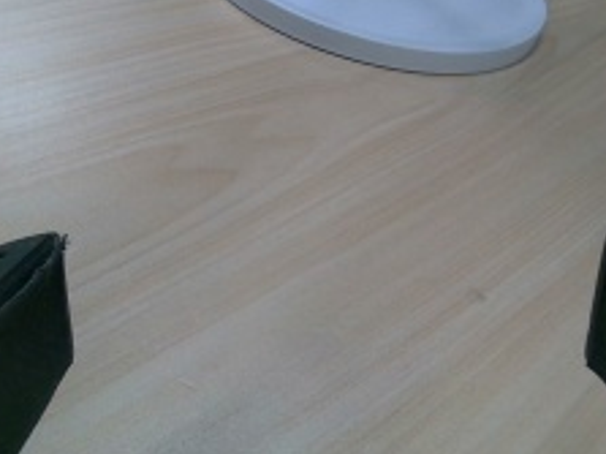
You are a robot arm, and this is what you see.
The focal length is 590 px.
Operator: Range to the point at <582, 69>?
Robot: 332 mm
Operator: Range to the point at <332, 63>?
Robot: 280 mm
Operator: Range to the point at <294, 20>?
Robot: 283 mm
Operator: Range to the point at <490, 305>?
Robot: 200 mm
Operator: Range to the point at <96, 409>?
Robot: 147 mm
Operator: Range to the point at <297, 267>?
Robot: 193 mm
